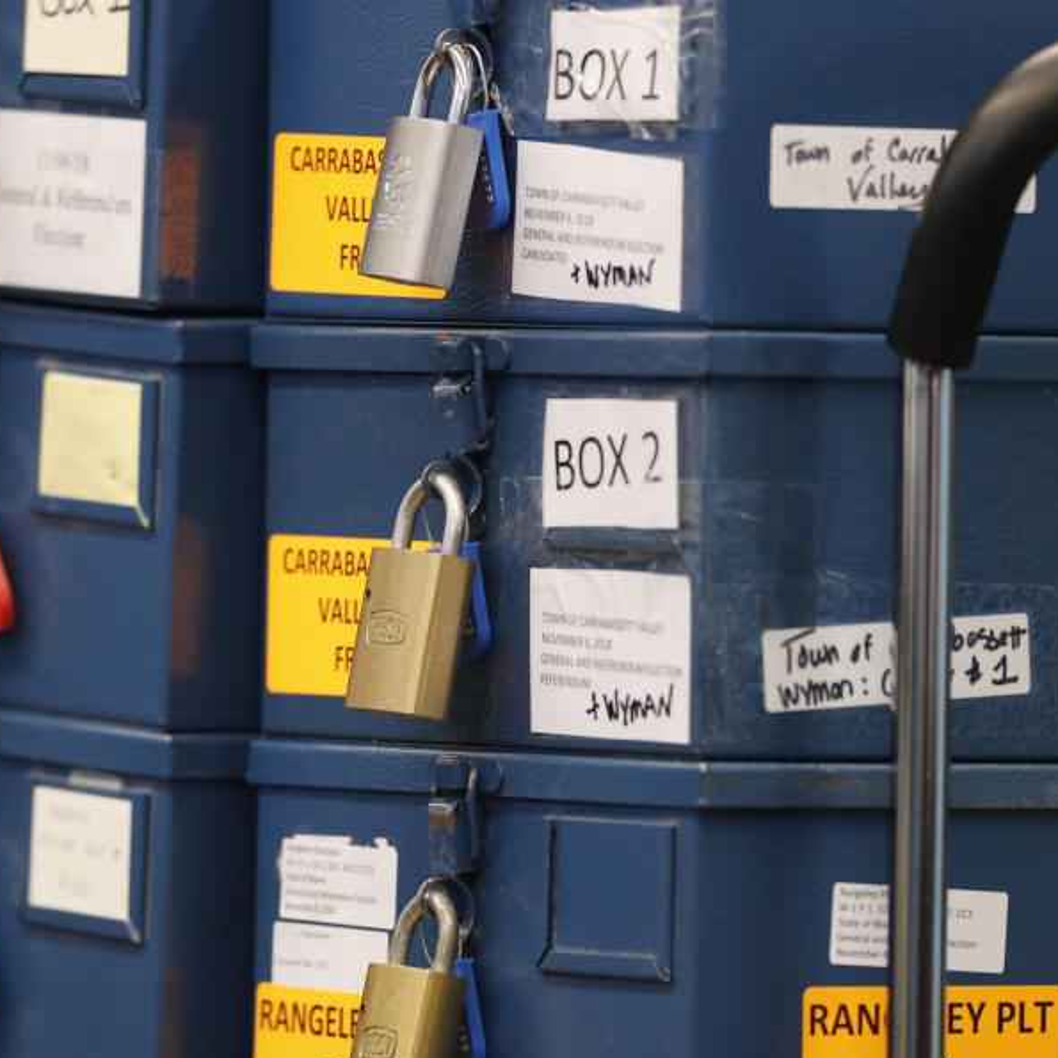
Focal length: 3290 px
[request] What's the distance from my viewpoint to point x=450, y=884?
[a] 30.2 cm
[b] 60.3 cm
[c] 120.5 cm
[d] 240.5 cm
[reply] [c]
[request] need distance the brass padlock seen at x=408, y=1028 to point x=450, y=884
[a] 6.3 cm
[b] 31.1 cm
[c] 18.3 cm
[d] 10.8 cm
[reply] [a]
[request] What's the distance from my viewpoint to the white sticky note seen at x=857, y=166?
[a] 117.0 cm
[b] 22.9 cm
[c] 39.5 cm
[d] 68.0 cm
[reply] [a]
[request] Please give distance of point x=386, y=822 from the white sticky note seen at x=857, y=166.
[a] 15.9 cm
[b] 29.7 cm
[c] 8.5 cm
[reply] [b]
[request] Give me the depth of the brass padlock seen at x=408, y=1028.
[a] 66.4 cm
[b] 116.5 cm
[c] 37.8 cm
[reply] [b]
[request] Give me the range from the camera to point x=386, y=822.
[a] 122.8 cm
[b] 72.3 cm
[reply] [a]
